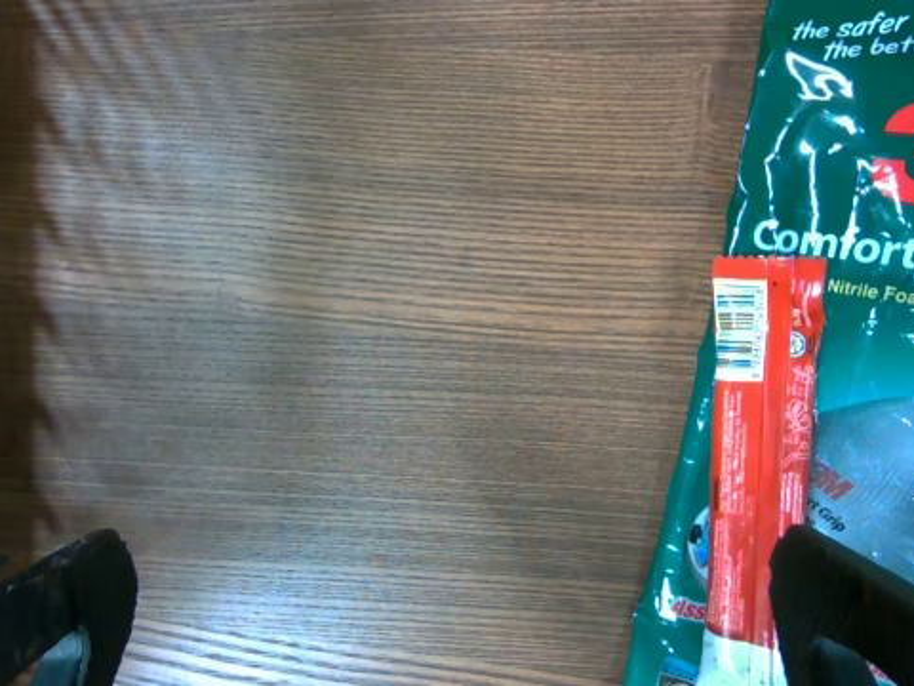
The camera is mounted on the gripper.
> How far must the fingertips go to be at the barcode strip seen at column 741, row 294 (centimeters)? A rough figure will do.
About 14cm.
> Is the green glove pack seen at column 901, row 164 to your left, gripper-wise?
No.
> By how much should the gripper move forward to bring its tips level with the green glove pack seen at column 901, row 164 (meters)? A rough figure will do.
About 0.12m.
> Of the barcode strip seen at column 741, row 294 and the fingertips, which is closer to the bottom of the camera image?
The fingertips.
